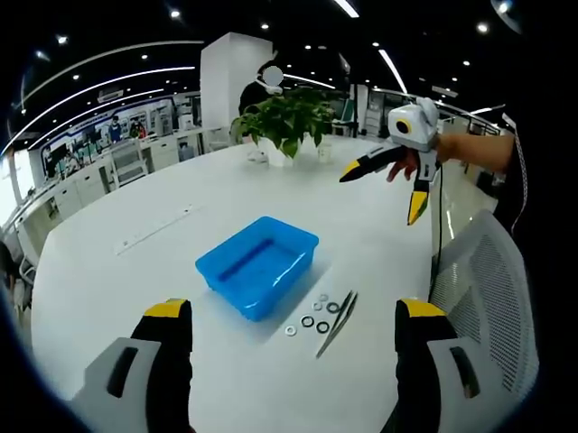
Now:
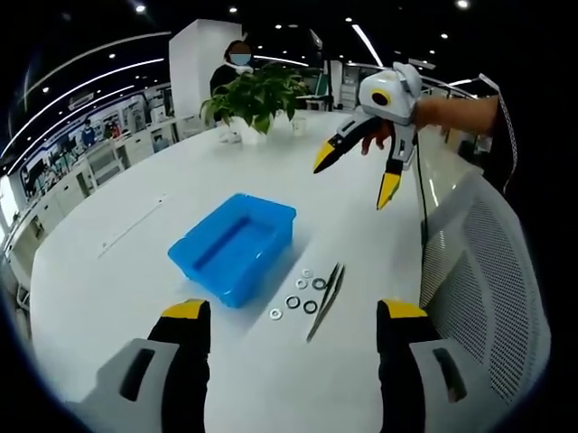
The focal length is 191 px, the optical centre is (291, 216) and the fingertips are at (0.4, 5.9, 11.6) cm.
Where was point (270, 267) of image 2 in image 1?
[289, 288]
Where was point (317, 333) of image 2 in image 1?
[327, 350]
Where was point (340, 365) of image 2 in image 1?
[346, 381]
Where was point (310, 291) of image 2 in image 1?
[324, 313]
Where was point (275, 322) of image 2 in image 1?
[290, 338]
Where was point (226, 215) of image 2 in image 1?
[252, 234]
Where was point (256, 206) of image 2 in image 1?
[280, 229]
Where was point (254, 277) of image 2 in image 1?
[274, 295]
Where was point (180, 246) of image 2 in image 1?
[207, 259]
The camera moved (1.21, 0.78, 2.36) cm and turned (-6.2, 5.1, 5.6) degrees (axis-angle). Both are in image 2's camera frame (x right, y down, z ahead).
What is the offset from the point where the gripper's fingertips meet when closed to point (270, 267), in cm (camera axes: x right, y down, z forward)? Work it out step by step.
Match in image 1: (289, 288)
Lens distortion: small
With the camera's turn undone = (289, 288) rotated by (6.2, -5.1, -5.6) degrees = (278, 266)
Disparity in x = 278 - 270 = 8 px, too small to triangulate
Depth by eye ≈ 26.6 cm
Right of the camera ≈ -3.1 cm
Down from the camera ≈ 7.3 cm
Offset = (right, down, depth) - fingertips = (-3.1, 7.3, 26.6) - (0.4, 5.9, 11.6) = (-3.5, 1.4, 15.0) cm
Between the fingers? no
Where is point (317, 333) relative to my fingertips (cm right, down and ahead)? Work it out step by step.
Match in image 1: (327, 350)
Lens distortion: too large to triangulate
Depth by eye ≈ 18.8 cm
Right of the camera ≈ 2.9 cm
Down from the camera ≈ 13.4 cm
Offset = (right, down, depth) - fingertips = (2.9, 13.4, 18.8) - (0.4, 5.9, 11.6) = (2.5, 7.5, 7.2) cm
Between the fingers? no
